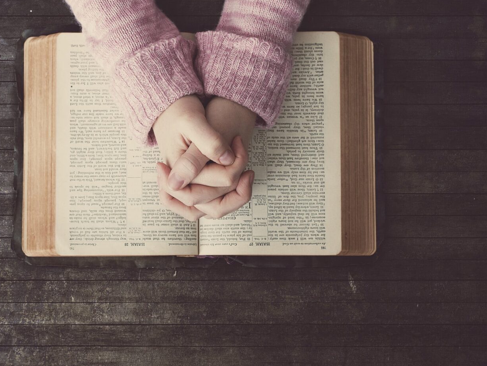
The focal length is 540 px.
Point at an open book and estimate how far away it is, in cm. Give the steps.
Position in the image: (121, 172)
Edges: (24, 165), (371, 160)
Apparent size = √((371 - 24)² + (165 - 160)²) = 347 px
Physical size ≈ 32.0 cm
Distance from the camera = focal length · physical size / apparent size = 540 · 32.0 / 347 = 49.8 cm
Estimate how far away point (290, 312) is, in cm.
50.6
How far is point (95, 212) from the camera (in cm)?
49.3
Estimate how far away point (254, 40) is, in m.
0.44
